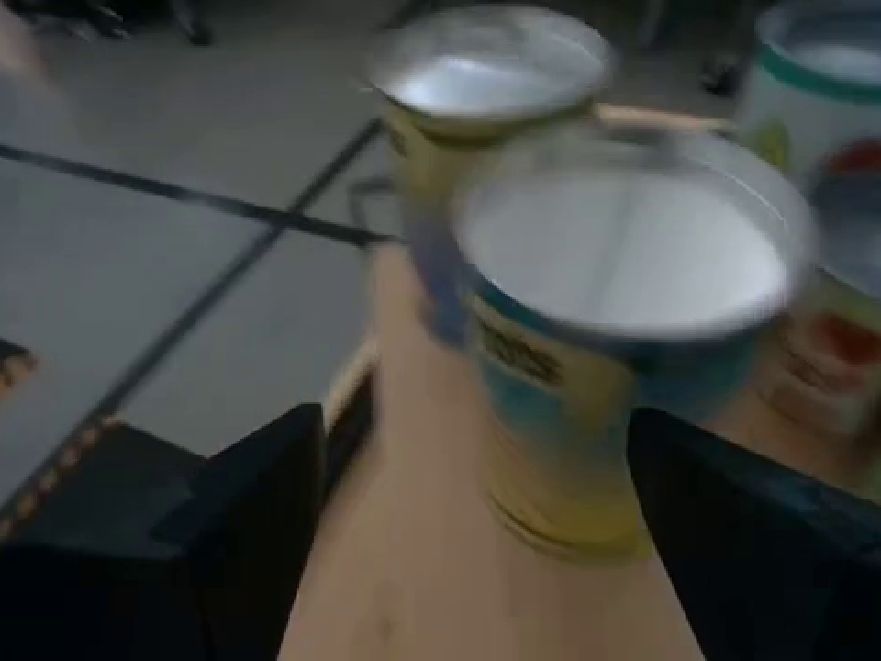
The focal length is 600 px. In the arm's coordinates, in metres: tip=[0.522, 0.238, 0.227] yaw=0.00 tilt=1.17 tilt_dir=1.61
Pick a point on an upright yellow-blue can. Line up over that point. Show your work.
Upright yellow-blue can: pixel (615, 349)
Going straight down, the gripper lands at: (502, 613)
Error right in the picture ≈ 0.023 m
Error up in the picture ≈ 0.009 m
Picture right, in the arm's axes = (cos(yaw), sin(yaw)) = (cos(0.00), sin(0.00)) = (1.000, 0.000)
Picture up, in the arm's axes = (-sin(yaw), cos(yaw)) = (0.000, 1.000)
Move = error right × picture right + error up × picture up = 0.023 × (1.000, 0.000) + 0.009 × (0.000, 1.000) = (0.023, 0.009) m
New position = tip + move = (0.522, 0.238) + (0.023, 0.009) = (0.545, 0.247) m
Distance to move = √(0.023² + 0.009²) = 0.025 m
Lined up before the move (within 0.02 m)? 0.025 ≥ 0.02, so no
